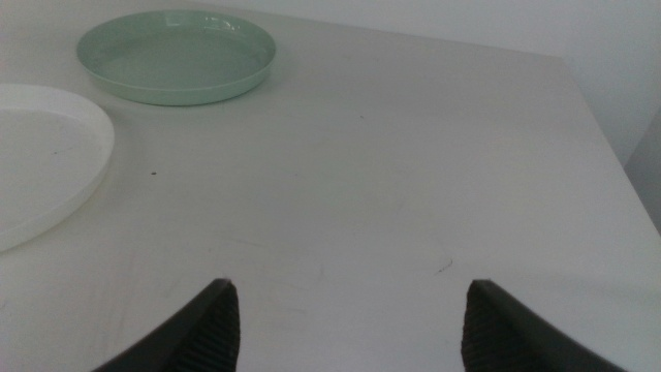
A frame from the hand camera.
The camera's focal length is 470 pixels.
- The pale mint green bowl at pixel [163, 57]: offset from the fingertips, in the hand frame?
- 17.8 centimeters to the left, then 2.7 centimeters up, then 39.1 centimeters forward
